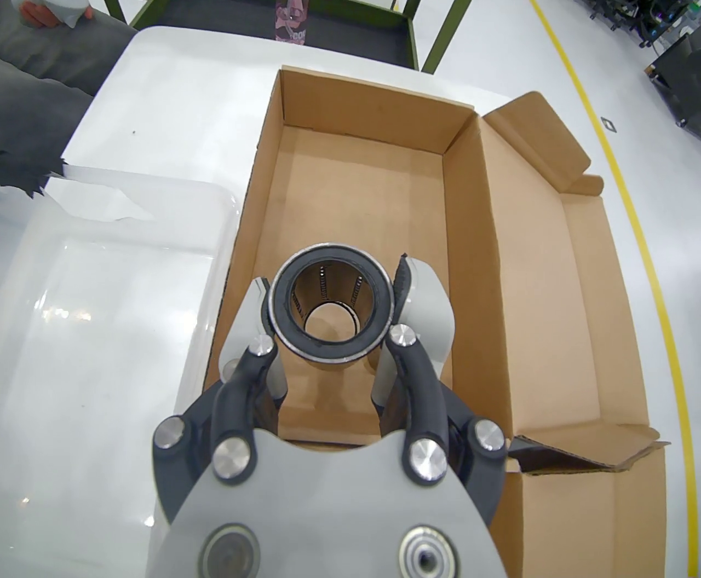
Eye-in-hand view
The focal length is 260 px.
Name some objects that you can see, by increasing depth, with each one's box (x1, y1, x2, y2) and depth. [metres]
- brown cardboard box: [206, 68, 666, 578], 0.247 m
- pink bottle: [275, 0, 309, 44], 0.574 m
- green metal cart: [106, 0, 471, 73], 0.696 m

